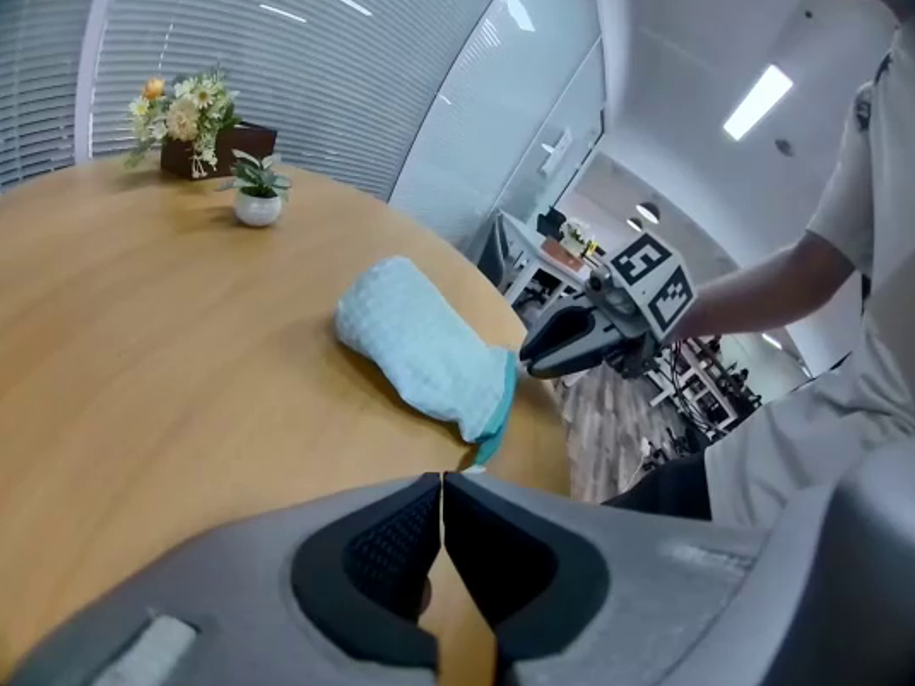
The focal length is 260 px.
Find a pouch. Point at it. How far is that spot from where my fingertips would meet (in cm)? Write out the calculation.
Where the fingertips would meet: pixel (461, 467), depth ≈ 11.0 cm
Pouch: pixel (414, 349), depth ≈ 21.0 cm
Ahead = object depth − fingertip depth = 21.0 − 11.0 = 10.0 cm
Right of the fingertips ≈ -3.2 cm
Down from the fingertips ≈ -5.2 cm
Total distance = √(ahead² + right² + down²) = √(10.0² + (-3.2)² + (-5.2)²) = 11.7 cm
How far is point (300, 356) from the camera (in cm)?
19.3
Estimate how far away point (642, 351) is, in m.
0.239
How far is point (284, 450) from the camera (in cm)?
13.9
